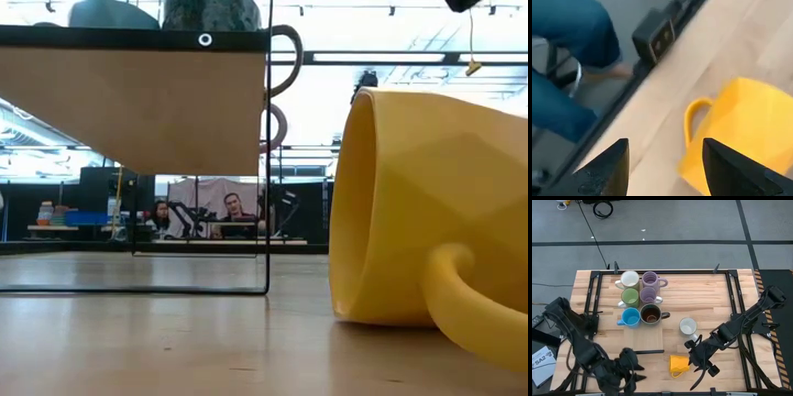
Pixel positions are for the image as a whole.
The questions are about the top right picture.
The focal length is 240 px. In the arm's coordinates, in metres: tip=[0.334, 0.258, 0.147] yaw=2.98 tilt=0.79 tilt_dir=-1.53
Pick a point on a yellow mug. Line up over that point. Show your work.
Yellow mug: pixel (750, 138)
Going straight down, the gripper lands at: (684, 174)
Offset right in the image: about 0.051 m
Offset up in the image: about 0.023 m
Image right, in the arm's axes = (cos(yaw), sin(yaw)) = (cos(2.98), sin(2.98)) = (-0.987, 0.161)
Image up, in the arm's axes = (-sin(yaw), cos(yaw)) = (-0.161, -0.987)
Move = offset right * image right + offset up * image up = 0.051 * (-0.987, 0.161) + 0.023 * (-0.161, -0.987) = (-0.054, -0.014) m
Goal = tip + move = (0.334, 0.258) + (-0.054, -0.014) = (0.280, 0.244) m
Length of the move = sqrt((-0.054)^2 + (-0.014)^2) = 0.056 m
Lined up before the move (within 0.02 m)? 0.056 >= 0.02, so no
